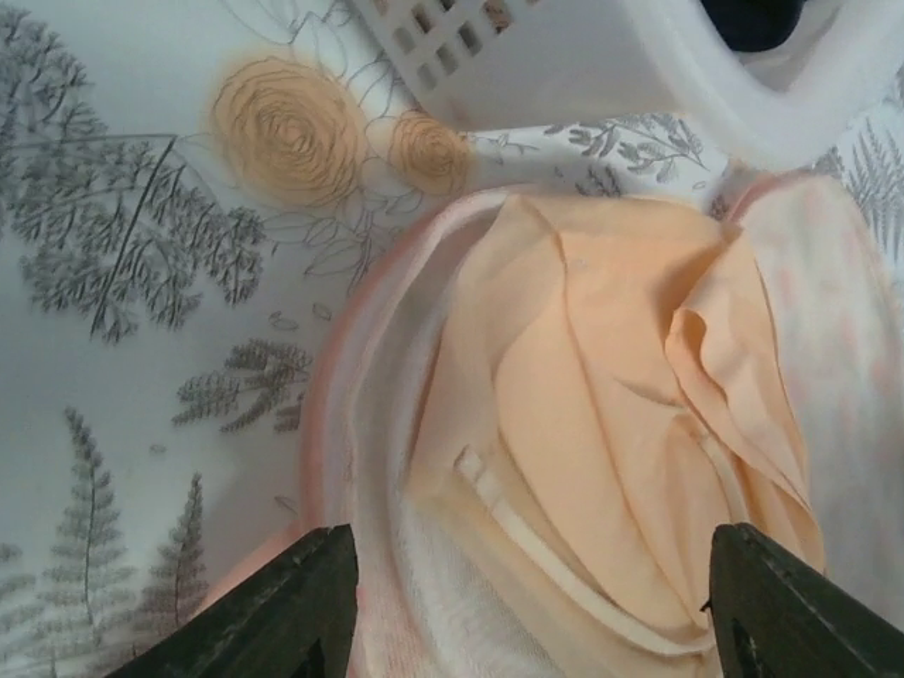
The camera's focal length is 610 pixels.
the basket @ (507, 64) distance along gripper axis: 3.4 in.
